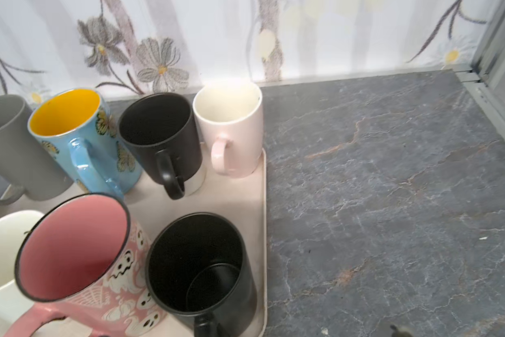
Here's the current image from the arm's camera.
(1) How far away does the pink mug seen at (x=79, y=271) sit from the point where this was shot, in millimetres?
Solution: 244mm
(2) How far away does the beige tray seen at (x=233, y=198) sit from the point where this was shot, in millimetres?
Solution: 362mm
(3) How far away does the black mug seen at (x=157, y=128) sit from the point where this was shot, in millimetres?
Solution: 356mm
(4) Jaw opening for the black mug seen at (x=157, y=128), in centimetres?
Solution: 7.4cm
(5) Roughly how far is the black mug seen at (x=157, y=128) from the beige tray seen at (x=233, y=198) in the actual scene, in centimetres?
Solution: 12.9cm
